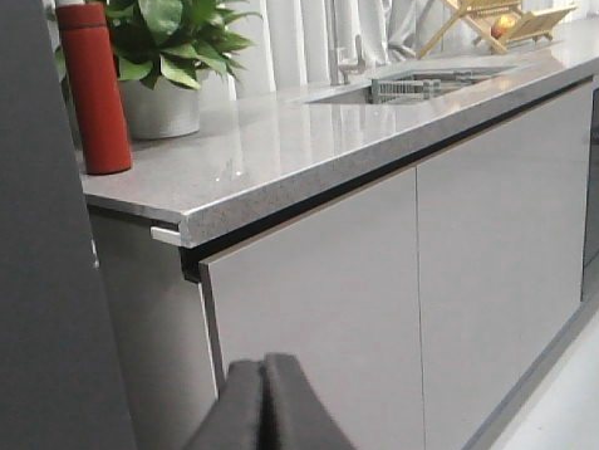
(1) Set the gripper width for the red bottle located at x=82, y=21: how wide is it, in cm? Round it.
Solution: 6 centimetres
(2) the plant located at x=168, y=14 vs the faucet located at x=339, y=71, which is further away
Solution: the faucet
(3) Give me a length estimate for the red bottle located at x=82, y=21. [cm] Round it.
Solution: 23 centimetres
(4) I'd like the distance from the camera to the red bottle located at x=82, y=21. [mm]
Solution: 823 millimetres
